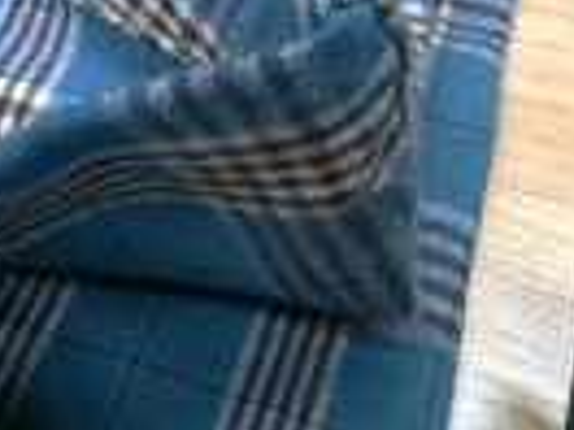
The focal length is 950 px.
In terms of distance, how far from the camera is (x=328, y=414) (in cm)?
10.7

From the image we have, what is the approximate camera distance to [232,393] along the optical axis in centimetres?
10.8

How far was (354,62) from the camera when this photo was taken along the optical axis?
6.5 centimetres

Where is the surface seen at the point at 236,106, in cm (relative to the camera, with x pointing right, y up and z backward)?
(-0.4, 0.8, -6.8)

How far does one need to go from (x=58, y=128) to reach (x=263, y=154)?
0.72 inches

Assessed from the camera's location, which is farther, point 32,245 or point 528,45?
point 528,45

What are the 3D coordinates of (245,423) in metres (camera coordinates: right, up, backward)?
(-0.005, -0.024, -0.106)

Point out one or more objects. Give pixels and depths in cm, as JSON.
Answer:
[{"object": "cuff", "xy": [228, 167], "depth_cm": 7.4}]

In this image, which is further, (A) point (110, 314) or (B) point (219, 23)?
(B) point (219, 23)

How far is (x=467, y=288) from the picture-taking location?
0.118 meters

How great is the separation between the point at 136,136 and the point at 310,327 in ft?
0.157

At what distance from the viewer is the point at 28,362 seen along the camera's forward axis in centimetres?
9.4

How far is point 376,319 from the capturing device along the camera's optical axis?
0.112 metres

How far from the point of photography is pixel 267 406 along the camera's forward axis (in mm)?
107

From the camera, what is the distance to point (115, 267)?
94 mm
